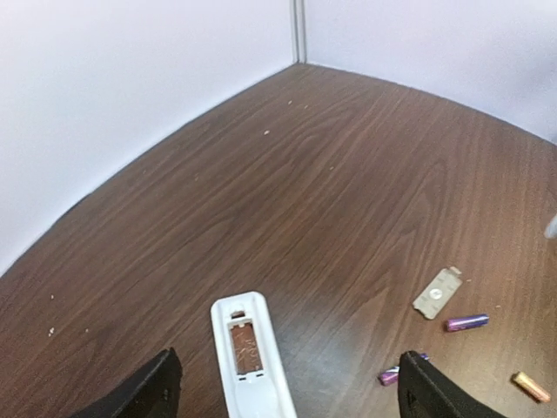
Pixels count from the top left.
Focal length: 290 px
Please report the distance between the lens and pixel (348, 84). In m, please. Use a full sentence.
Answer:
The camera is separated from pixel (348, 84) by 0.577m.
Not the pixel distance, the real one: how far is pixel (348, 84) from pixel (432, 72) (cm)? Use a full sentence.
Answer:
Between pixel (348, 84) and pixel (432, 72), the distance is 19.4cm.
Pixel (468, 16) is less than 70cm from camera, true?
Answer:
yes
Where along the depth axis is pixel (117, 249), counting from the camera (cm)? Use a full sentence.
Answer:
Seen from the camera, pixel (117, 249) lies at a depth of 31.8cm.
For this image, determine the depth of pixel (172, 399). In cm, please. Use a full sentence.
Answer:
Pixel (172, 399) has a depth from the camera of 8.4cm.
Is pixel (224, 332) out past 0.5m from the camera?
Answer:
no
